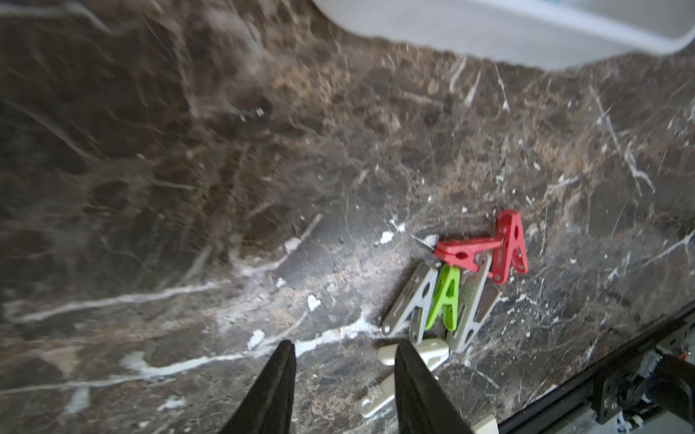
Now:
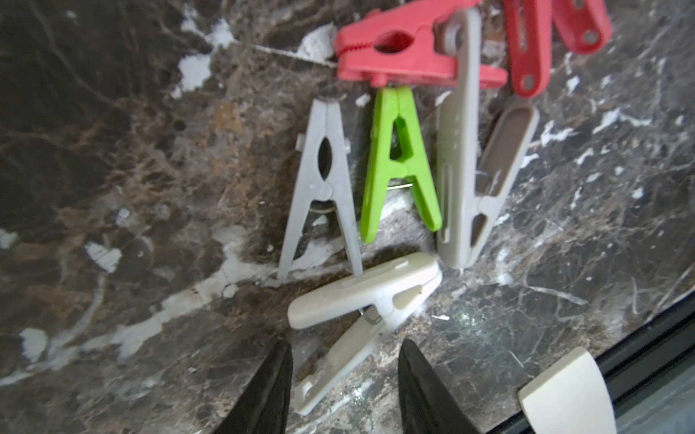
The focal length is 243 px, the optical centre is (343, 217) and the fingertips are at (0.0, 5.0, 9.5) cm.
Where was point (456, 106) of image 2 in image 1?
[475, 283]
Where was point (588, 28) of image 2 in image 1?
[521, 264]
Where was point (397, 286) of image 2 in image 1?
[432, 354]
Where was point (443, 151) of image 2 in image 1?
[464, 298]
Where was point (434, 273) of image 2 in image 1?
[446, 352]
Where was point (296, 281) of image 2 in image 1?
[382, 338]
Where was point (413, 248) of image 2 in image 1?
[435, 335]
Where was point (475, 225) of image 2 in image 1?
[468, 333]
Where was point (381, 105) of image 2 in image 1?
[448, 272]
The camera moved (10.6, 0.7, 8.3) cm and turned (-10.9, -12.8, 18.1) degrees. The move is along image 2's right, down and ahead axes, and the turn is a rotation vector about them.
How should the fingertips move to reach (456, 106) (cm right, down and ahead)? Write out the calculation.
In image 1: (475, 283)
Lens distortion: small
Corrected for the turn = (475, 283) rotated by (10.9, 12.8, -18.1) degrees = (562, 183)
Disparity in x = 562 - 456 = 106 px
Pixels from centre = 562 - 343 = 219 px
Depth = (focal length × move right - pixels from centre × move ahead) / disparity = (243 × 10.6 - 219 × 8.3) / 106 = (2575.8 - 1817.7) / 106 = 758.1 / 106 = 7.2 cm
Right of the camera ≈ 3.3 cm
Down from the camera ≈ -3.1 cm
Offset = (right, down, depth) - fingertips = (3.3, -3.1, 7.2) - (0.0, 5.0, 9.5) = (3.3, -8.1, -2.3) cm
Would closing now pinch that exact spot? no
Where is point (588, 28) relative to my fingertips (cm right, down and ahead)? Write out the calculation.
In image 1: (521, 264)
Lens distortion: small, but non-square pixels can throw off triangulation
Depth by eye ≈ 8.4 cm
Right of the camera ≈ 8.5 cm
Down from the camera ≈ -6.1 cm
Offset = (right, down, depth) - fingertips = (8.5, -6.1, 8.4) - (0.0, 5.0, 9.5) = (8.5, -11.1, -1.1) cm
Would closing now pinch that exact spot? no
